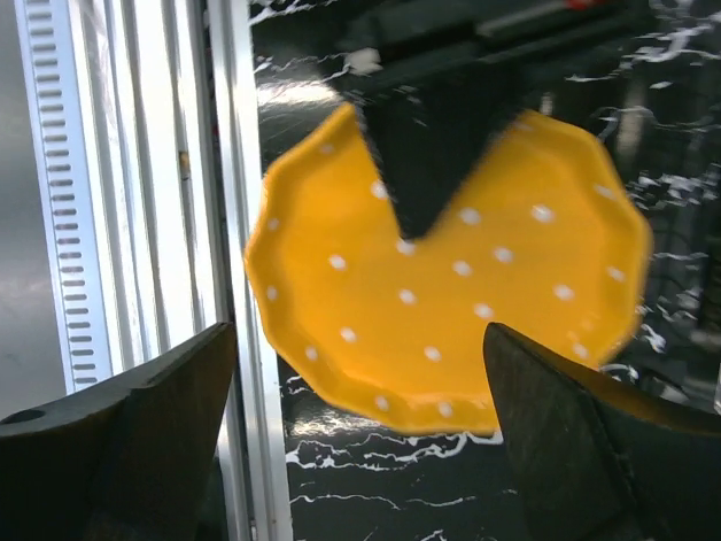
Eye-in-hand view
estimated depth of pixel column 187, row 70: 331 millimetres
pixel column 369, row 25 or pixel column 124, row 211 farther away: Pixel column 124, row 211
nearer the camera, pixel column 179, row 438 or pixel column 340, row 125: Pixel column 179, row 438
camera depth of pixel column 30, row 38: 333 millimetres
camera-to-pixel column 444, row 178 distance: 199 millimetres
pixel column 187, row 70 distance from pixel column 124, row 211: 116 millimetres
